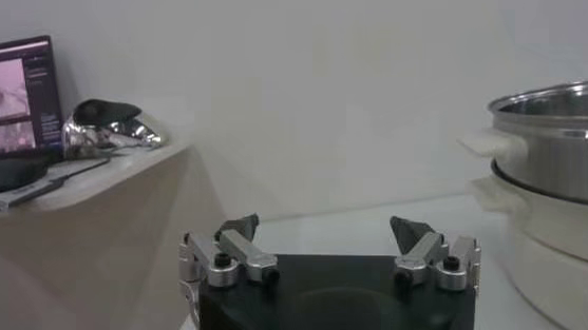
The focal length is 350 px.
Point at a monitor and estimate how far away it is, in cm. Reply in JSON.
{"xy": [18, 111], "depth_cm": 74.0}
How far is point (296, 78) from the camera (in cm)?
71.0
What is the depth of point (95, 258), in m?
0.84
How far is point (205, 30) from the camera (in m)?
0.71
